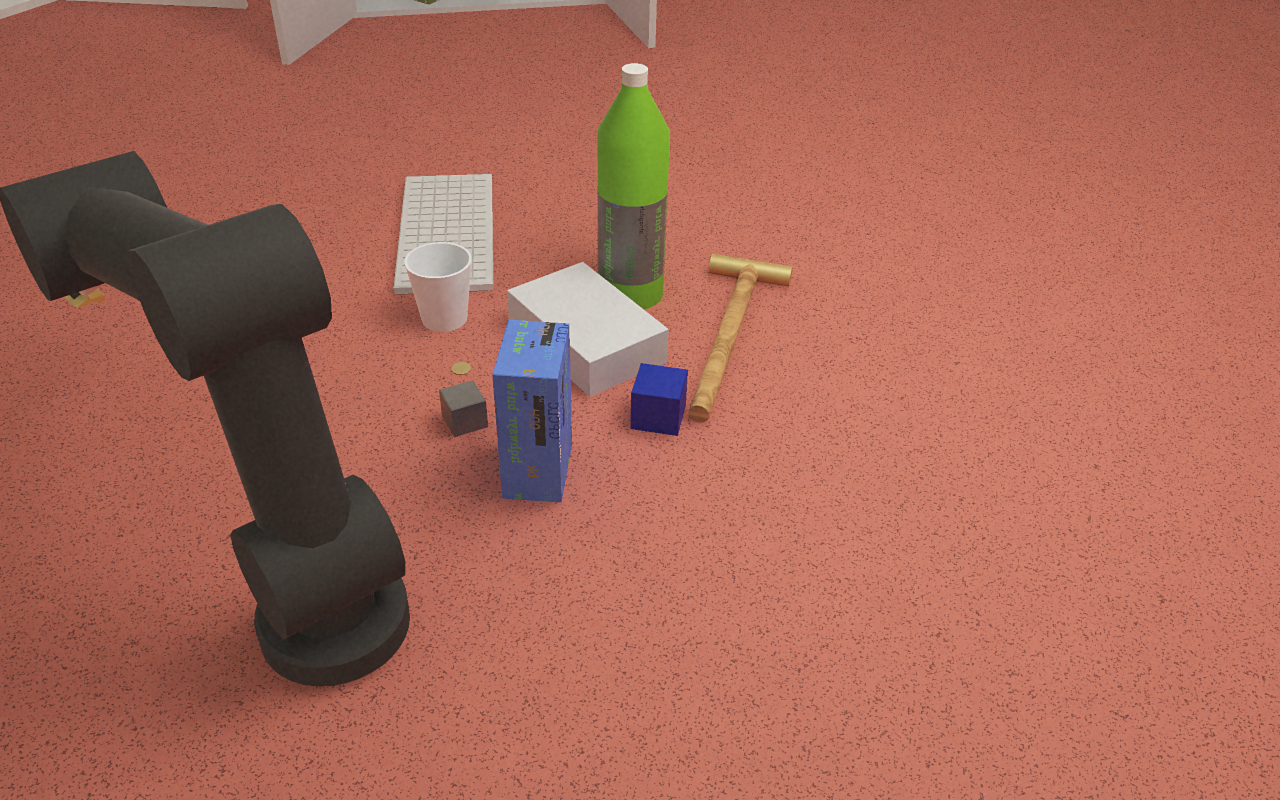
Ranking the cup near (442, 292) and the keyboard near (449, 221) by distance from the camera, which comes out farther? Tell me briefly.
The keyboard, I'd say.

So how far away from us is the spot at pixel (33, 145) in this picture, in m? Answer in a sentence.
The spot at pixel (33, 145) sits about 1.76 meters away.

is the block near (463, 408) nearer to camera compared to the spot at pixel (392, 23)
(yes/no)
Yes.

